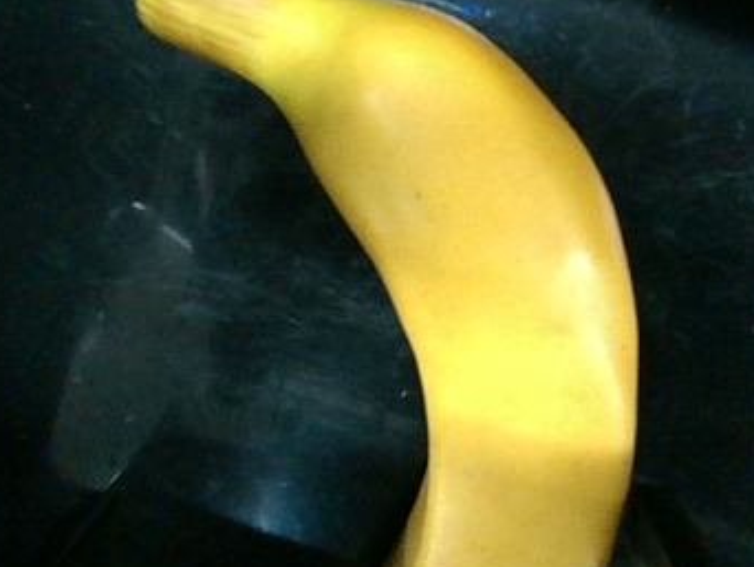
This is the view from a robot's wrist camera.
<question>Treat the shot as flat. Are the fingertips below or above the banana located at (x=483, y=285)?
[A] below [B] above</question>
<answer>[A] below</answer>
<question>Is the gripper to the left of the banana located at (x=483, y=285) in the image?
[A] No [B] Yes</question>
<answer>[B] Yes</answer>
